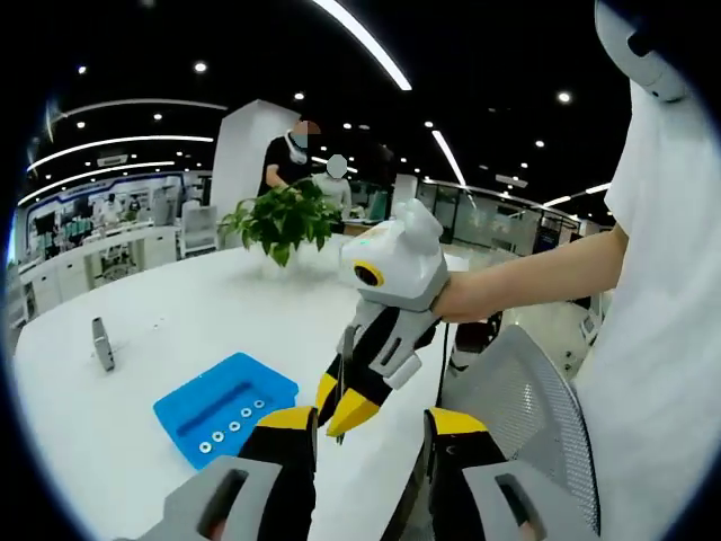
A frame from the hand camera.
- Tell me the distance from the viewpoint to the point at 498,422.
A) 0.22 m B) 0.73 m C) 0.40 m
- A
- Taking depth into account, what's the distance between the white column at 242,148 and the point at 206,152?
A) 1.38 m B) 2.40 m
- B
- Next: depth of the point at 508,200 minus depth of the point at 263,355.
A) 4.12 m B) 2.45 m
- A
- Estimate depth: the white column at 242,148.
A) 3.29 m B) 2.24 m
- B
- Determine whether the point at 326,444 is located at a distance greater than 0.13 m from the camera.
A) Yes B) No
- A
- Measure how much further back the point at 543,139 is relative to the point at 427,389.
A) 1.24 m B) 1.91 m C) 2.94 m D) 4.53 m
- B
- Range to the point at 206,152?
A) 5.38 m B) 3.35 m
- B
